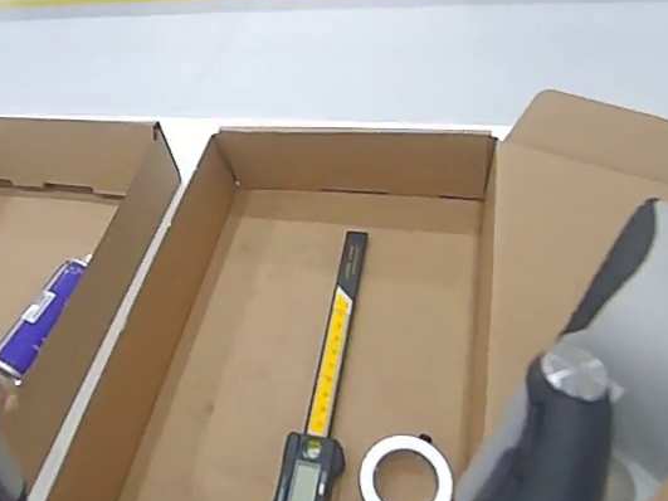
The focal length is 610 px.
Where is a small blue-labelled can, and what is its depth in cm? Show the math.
Position in the image: (14, 356)
Edge pixels: (2, 372), (86, 256)
Apparent size = √((86 - 2)² + (372 - 256)²) = 143 px
Actual size ≈ 9.9 cm
Depth = focal length · actual size / apparent size = 610 · 9.9 / 143 = 42.2 cm
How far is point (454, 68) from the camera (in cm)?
186.0
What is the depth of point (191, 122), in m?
0.605
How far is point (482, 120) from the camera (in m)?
1.686
